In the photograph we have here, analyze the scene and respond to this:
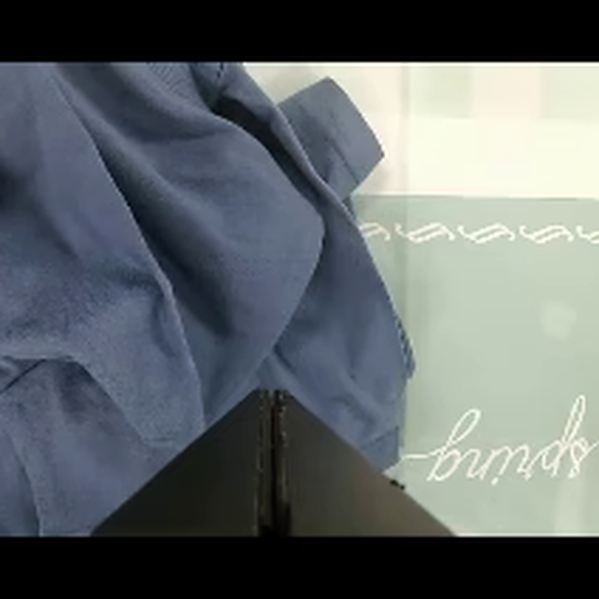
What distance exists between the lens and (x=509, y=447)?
363mm

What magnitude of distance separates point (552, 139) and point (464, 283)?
90 mm

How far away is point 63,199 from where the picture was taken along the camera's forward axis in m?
0.222

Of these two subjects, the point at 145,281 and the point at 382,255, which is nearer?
the point at 145,281

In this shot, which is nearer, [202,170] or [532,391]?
[202,170]

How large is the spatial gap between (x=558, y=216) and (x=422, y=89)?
0.330 ft

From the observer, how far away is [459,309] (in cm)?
35.1

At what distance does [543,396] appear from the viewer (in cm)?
36.7

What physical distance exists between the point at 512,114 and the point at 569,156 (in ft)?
0.131

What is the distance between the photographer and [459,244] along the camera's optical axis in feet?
1.147

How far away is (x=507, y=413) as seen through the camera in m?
0.362

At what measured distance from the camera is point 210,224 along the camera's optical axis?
26.0 cm

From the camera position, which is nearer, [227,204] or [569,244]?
[227,204]

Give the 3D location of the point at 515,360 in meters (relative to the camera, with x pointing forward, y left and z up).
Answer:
(0.362, -0.114, -0.032)

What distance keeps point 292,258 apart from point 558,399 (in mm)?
186

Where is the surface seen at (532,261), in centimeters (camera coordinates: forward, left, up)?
(36.2, -12.3, 2.0)

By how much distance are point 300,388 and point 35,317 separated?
14.2cm

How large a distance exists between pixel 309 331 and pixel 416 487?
4.13 inches

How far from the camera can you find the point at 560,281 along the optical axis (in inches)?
14.43

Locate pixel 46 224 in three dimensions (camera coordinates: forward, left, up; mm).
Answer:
(222, 83, 25)

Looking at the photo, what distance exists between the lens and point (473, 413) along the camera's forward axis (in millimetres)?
356
